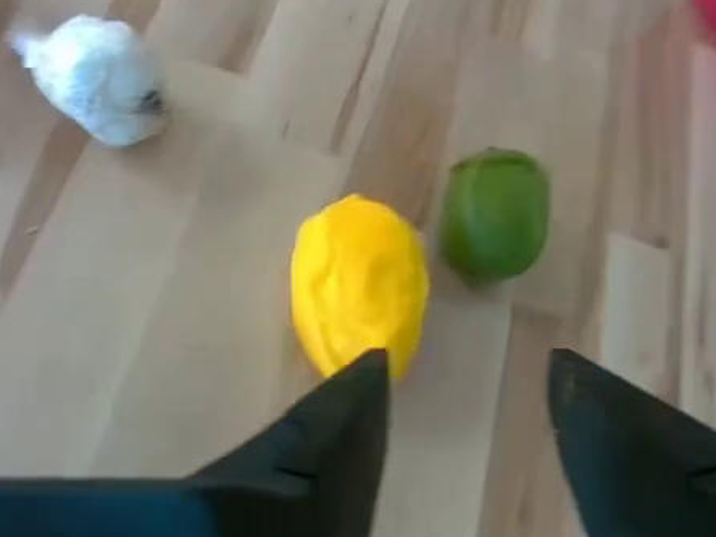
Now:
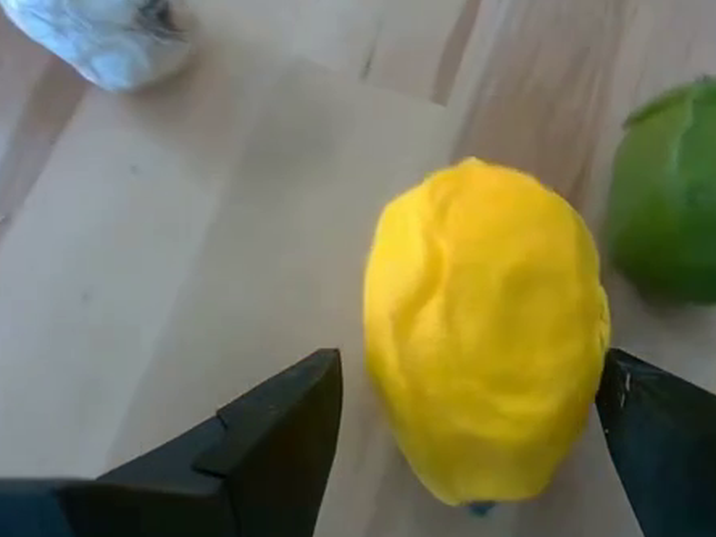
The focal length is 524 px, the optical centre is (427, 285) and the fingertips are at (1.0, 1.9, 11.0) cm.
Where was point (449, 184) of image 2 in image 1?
[339, 211]
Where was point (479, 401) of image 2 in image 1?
[356, 328]
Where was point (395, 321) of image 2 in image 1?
[311, 289]
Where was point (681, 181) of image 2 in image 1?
[471, 209]
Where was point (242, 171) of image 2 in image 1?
[202, 199]
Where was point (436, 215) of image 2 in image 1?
[332, 229]
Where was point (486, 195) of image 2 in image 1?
[359, 218]
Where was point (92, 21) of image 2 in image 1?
[111, 107]
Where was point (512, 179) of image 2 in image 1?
[374, 208]
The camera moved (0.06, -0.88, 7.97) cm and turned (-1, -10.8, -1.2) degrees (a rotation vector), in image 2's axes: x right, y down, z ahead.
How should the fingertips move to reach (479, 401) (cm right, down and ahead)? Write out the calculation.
In image 1: (356, 328)
Lens distortion: small
Without the rotation = (356, 328) rotated by (1, 10.8, 1.2) degrees = (454, 318)
Disparity in y = 318 − 401 = -83 px
Pixels from centre = 318 − 285 = 33 px
Depth = (focal length × move down − pixels from centre × move ahead) ÷ disparity = (524 × (-0.88) − 33 × 7.97) ÷ (-83) = (-461.12 − 263.01) ÷ (-83) = -724.13 ÷ (-83) = 8.7 cm
Right of the camera = (x − centre x) × depth ÷ focal length = (479 − 427) × 8.7 ÷ 524 = 0.9 cm
Down from the camera = (y − centre y) × depth ÷ focal length = (401 − 285) × 8.7 ÷ 524 = 1.9 cm
Offset = (right, down, depth) − fingertips = (0.9, 1.9, 8.7) − (1.0, 1.9, 11.0) = (-0.1, 0.0, -2.3) cm
Is that point where the fingertips would close? yes
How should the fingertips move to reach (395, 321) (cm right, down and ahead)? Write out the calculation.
In image 1: (311, 289)
Lens distortion: small
Without the rotation = (311, 289) rotated by (1, 10.8, 1.2) degrees = (412, 278)
Disparity in y = 278 − 321 = -43 px
Pixels from centre = 278 − 285 = -7 px
Depth = (focal length × move down − pixels from centre × move ahead) ÷ disparity = (524 × (-0.88) − (-7) × 7.97) ÷ (-43) = (-461.12 − (-55.79)) ÷ (-43) = -405.33 ÷ (-43) = 9.4 cm
Right of the camera = (x − centre x) × depth ÷ focal length = (395 − 427) × 9.4 ÷ 524 = -0.6 cm
Down from the camera = (y − centre y) × depth ÷ focal length = (321 − 285) × 9.4 ÷ 524 = 0.6 cm
Offset = (right, down, depth) − fingertips = (-0.6, 0.6, 9.4) − (1.0, 1.9, 11.0) = (-1.6, -1.3, -1.6) cm
Is that point where the fingertips would close? maybe
